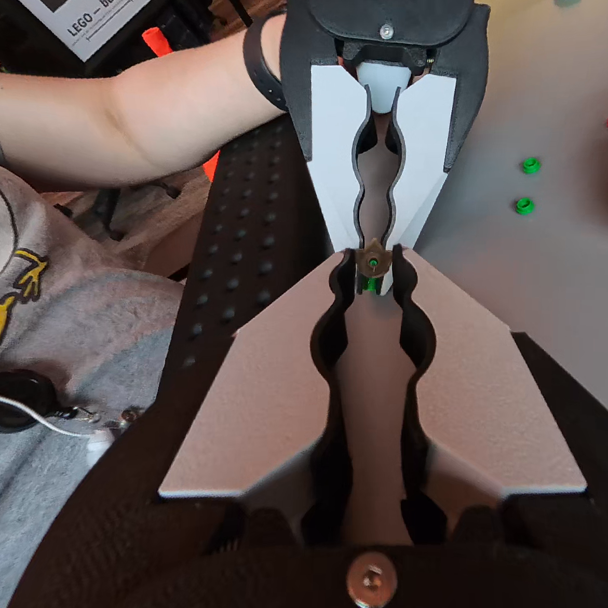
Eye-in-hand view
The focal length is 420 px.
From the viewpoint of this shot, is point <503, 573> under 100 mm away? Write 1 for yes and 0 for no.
1
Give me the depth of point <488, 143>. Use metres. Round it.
0.22
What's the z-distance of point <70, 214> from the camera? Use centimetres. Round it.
287
